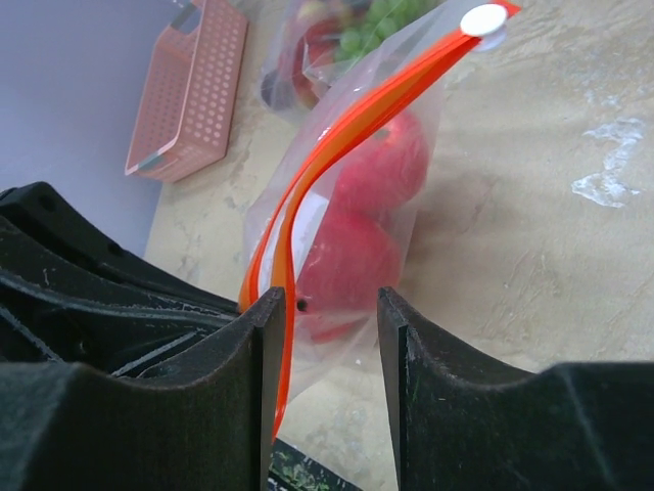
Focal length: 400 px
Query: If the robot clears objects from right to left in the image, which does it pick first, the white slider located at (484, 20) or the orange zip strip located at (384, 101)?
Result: The white slider
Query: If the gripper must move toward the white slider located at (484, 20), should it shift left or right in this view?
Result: Right
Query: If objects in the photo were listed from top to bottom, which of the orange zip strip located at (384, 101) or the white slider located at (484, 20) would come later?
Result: The orange zip strip
